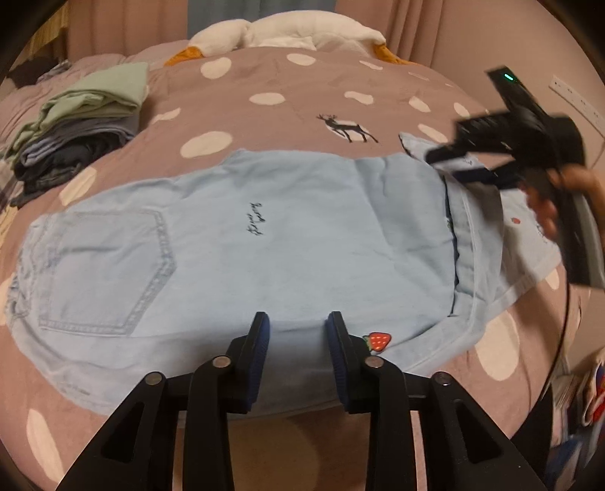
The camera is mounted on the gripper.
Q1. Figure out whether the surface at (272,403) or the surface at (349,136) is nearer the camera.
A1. surface at (272,403)

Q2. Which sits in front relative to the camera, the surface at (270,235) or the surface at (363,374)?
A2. surface at (363,374)

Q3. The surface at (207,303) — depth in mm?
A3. 130

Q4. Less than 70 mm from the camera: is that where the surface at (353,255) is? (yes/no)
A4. no

